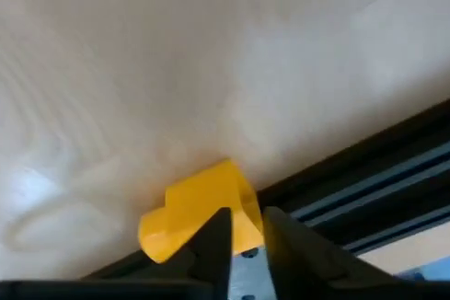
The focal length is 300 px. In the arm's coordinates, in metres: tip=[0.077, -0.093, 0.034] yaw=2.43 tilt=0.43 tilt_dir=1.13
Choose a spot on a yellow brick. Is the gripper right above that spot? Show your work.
Yellow brick: pixel (199, 213)
Spot straight below the gripper: (235, 168)
Error right in the picture ≈ -0.017 m
Error up in the picture ≈ -0.012 m
Picture right, in the arm's axes = (cos(yaw), sin(yaw)) = (cos(2.43), sin(2.43)) = (-0.757, 0.653)
Picture up, in the arm's axes = (-sin(yaw), cos(yaw)) = (-0.653, -0.757)
Move = error right × picture right + error up × picture up = -0.017 × (-0.757, 0.653) + (-0.012) × (-0.653, -0.757) = (0.021, -0.002) m
Goal = tip + move = (0.077, -0.093) + (0.021, -0.002) = (0.098, -0.095) m
Length of the move = √(0.021² + (-0.002)²) = 0.021 m
Lined up (within 0.02 m)? 0.021 ≥ 0.02, so no
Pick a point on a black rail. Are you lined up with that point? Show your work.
Black rail: pixel (382, 188)
Spot straight below the gripper: (235, 168)
Error right in the picture ≈ 0.067 m
Error up in the picture ≈ -0.012 m
Picture right, in the arm's axes = (cos(yaw), sin(yaw)) = (cos(2.43), sin(2.43)) = (-0.757, 0.653)
Picture up, in the arm's axes = (-sin(yaw), cos(yaw)) = (-0.653, -0.757)
Move = error right × picture right + error up × picture up = 0.067 × (-0.757, 0.653) + (-0.012) × (-0.653, -0.757) = (-0.043, 0.053) m
Goal = tip + move = (0.077, -0.093) + (-0.043, 0.053) = (0.034, -0.040) m
Length of the move = √((-0.043)² + 0.053²) = 0.068 m
Lined up (within 0.02 m)? 0.068 ≥ 0.02, so no
